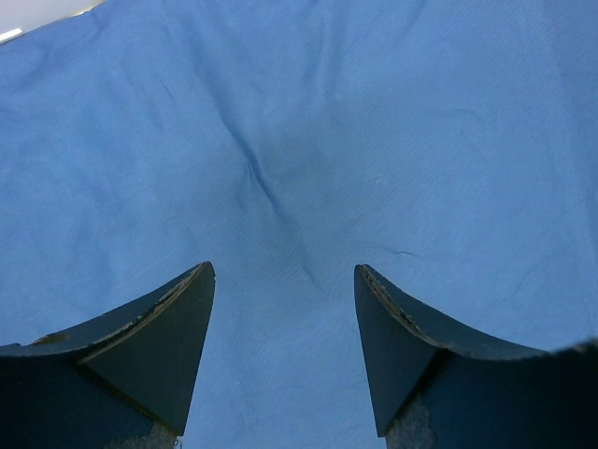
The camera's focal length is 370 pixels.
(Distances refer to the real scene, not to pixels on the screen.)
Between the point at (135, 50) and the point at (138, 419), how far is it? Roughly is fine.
11 in
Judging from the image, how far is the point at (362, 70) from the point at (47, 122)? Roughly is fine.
9 in
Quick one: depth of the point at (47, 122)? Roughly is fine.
11 in
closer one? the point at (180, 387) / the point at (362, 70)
the point at (180, 387)
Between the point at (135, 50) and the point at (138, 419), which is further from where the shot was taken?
the point at (135, 50)
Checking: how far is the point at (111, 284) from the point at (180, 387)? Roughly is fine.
8 in
